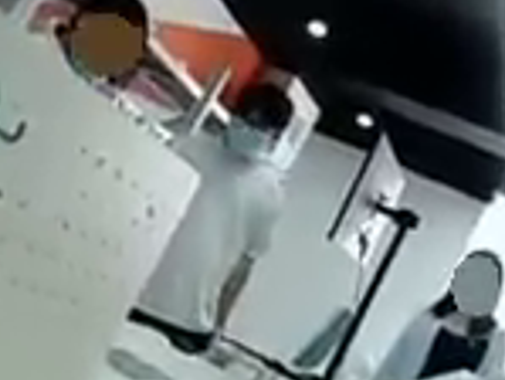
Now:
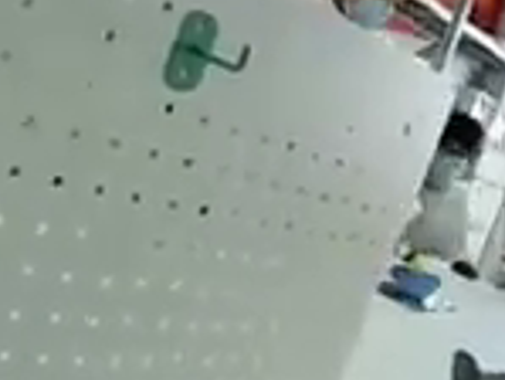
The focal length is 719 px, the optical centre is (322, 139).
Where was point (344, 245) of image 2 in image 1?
[81, 312]
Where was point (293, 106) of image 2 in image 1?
[52, 178]
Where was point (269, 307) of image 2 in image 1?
[6, 362]
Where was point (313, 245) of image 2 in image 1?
[52, 310]
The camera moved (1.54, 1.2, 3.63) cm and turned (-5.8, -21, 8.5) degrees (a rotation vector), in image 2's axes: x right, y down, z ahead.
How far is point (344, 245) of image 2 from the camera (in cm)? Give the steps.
Match in image 1: (81, 312)
Lens distortion: too large to triangulate
Depth by eye ≈ 53.5 cm
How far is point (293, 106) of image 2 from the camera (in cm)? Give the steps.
Match in image 1: (52, 178)
Lens distortion: too large to triangulate
Depth by eye ≈ 44.9 cm
